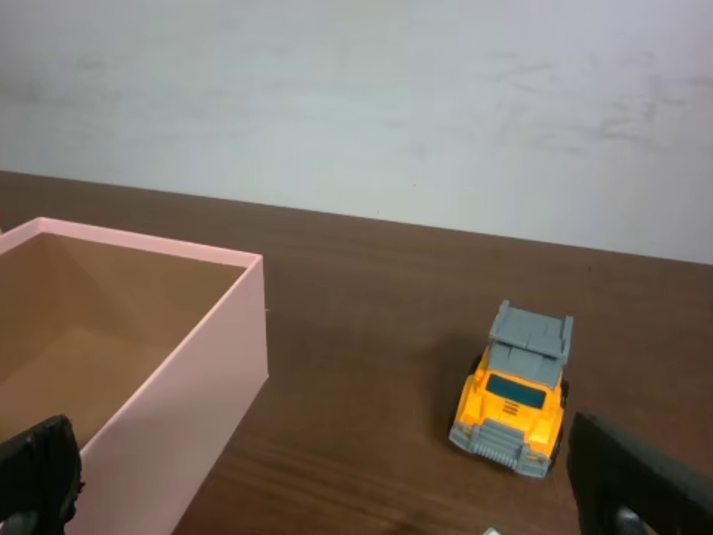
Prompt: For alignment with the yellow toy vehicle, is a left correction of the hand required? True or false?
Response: false

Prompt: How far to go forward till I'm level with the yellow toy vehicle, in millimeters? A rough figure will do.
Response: around 143 millimetres

